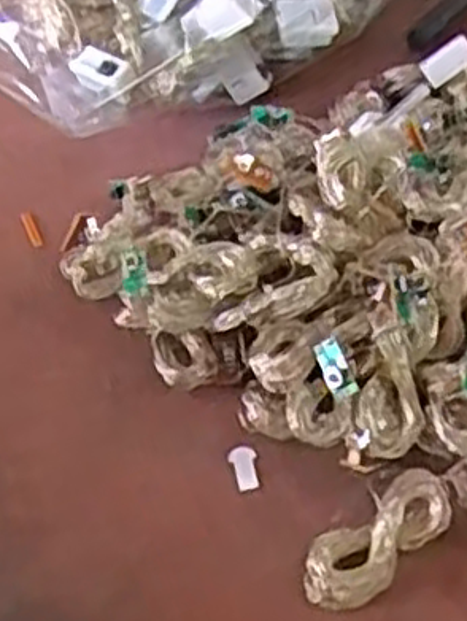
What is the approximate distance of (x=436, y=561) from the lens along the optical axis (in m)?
0.350

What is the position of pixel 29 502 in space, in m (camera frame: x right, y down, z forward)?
(-0.072, 0.068, 0.372)

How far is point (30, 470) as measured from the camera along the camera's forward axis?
38.2cm

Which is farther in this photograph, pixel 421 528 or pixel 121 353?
pixel 121 353

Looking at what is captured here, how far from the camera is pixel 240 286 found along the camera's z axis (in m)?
0.396

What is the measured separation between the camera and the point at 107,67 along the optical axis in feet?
1.516

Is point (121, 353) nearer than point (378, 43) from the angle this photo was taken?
Yes

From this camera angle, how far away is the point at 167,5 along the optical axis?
18.56 inches

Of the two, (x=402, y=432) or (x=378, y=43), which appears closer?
(x=402, y=432)

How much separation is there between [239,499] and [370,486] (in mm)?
47

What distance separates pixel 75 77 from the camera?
471 millimetres

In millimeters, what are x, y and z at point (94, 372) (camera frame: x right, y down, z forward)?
(-55, 24, 411)

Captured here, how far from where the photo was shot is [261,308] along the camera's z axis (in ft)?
1.276

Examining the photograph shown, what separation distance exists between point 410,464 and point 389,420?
0.017 metres

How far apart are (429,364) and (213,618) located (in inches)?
4.59

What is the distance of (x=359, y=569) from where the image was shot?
344mm

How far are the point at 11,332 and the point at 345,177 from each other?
152 mm

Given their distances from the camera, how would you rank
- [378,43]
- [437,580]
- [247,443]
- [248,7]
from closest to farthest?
[437,580]
[247,443]
[248,7]
[378,43]

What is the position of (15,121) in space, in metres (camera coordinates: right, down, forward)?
(-0.111, -0.096, 0.512)

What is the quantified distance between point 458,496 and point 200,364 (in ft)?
0.352

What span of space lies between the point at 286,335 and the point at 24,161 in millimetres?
186

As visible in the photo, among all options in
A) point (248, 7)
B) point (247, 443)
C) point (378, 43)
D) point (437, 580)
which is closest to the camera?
point (437, 580)

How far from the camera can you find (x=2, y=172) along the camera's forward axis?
1.625 feet
